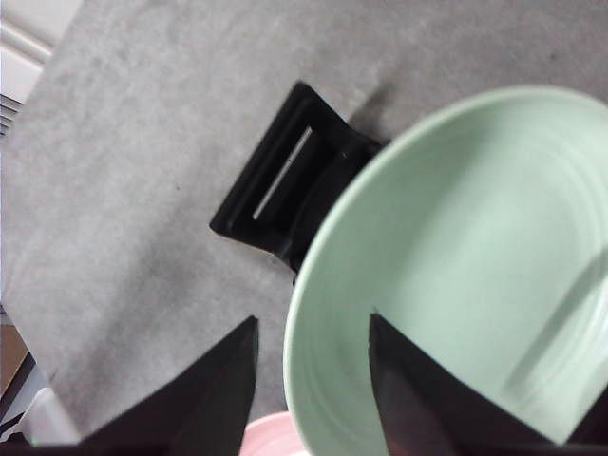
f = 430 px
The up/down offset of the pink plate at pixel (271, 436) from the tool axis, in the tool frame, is 17.8 cm down.
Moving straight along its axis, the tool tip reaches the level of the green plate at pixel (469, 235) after 8.7 cm.
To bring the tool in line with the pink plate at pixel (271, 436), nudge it left.
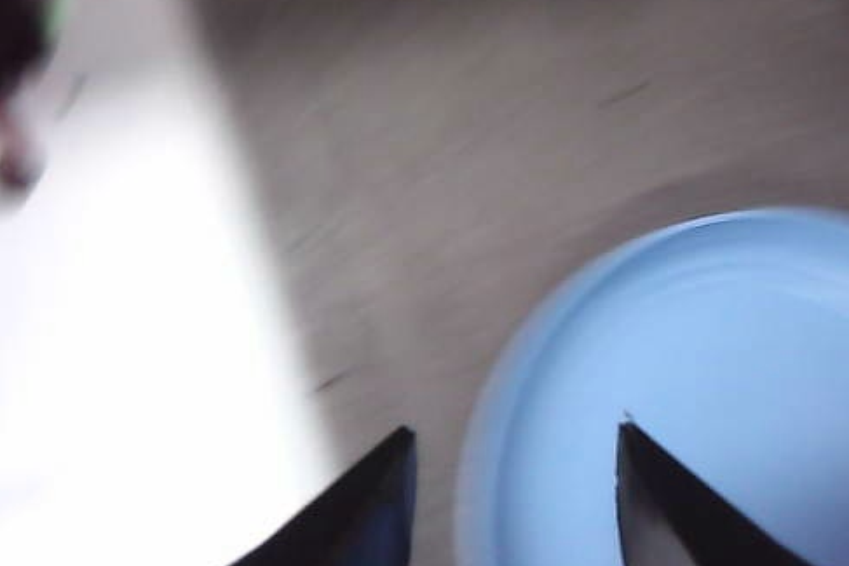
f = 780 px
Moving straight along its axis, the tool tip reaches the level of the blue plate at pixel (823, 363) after 13.7 cm.
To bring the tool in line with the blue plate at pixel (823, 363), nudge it right.
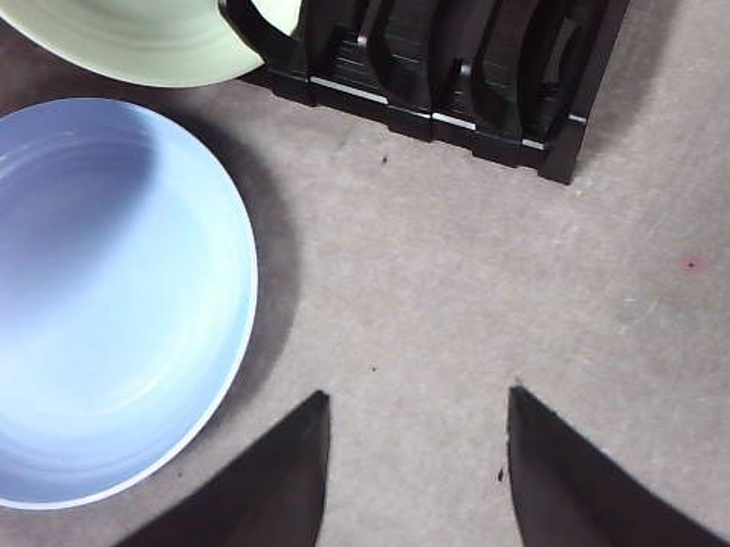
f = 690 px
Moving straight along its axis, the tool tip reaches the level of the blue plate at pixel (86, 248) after 23.3 cm.
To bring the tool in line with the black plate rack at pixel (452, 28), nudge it right.
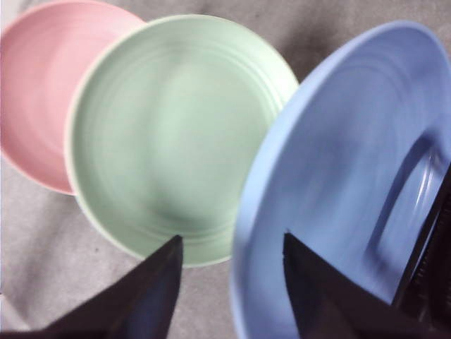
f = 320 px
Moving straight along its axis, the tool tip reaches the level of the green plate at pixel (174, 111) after 16.8 cm.
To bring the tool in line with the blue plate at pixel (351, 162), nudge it right.
